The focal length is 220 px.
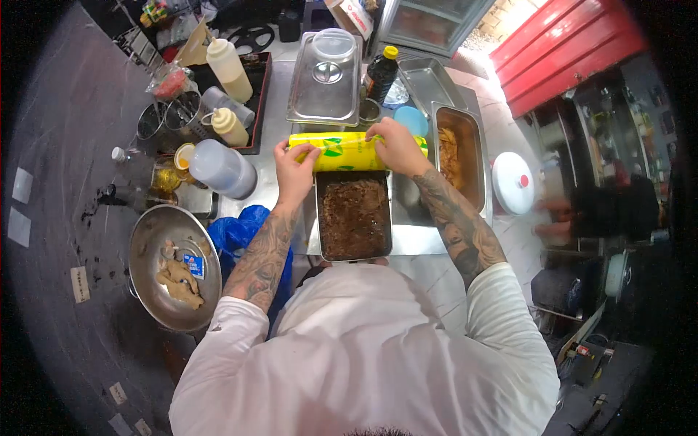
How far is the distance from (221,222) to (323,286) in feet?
0.86

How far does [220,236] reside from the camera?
43.2 cm

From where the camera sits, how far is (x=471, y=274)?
1.093 feet

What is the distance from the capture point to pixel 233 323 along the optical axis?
0.869 feet

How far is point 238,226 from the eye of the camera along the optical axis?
1.510 feet

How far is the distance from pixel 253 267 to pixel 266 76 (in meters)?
0.57

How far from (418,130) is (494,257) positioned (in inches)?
15.61

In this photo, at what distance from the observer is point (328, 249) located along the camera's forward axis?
22.78 inches

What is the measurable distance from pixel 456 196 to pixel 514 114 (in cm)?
218.8

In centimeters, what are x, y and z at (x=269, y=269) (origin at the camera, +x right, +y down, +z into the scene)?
(-13.8, 10.6, 36.9)

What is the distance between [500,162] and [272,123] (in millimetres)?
881

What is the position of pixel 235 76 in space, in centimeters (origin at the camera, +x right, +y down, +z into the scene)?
(-30.4, -35.9, 46.9)

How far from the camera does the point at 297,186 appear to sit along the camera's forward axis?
41.6 centimetres

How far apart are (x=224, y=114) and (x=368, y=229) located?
0.48m

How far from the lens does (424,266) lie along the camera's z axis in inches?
56.22

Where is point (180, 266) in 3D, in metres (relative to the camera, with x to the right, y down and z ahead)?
(-0.470, 0.162, 0.482)

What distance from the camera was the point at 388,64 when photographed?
43.9 cm

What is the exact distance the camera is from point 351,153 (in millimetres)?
473
